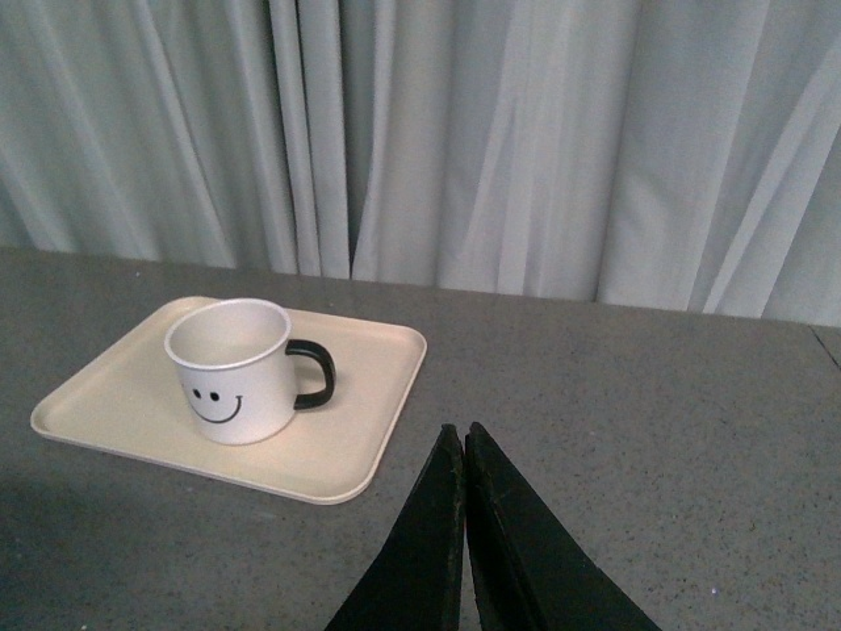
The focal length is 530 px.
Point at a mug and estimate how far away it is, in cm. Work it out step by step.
Position in the image: (231, 347)
Edge pixels: (226, 300), (279, 429)
Apparent size = sqrt((279 - 226)^2 + (429 - 300)^2) = 139 px
Real size ≈ 11.6 cm
Distance = focal length * real size / apparent size = 530 * 11.6 / 139 = 44.2 cm
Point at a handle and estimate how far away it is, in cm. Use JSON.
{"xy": [296, 347], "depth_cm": 40.6}
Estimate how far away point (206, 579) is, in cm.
32.7
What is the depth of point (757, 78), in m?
0.442
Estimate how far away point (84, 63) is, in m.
0.588
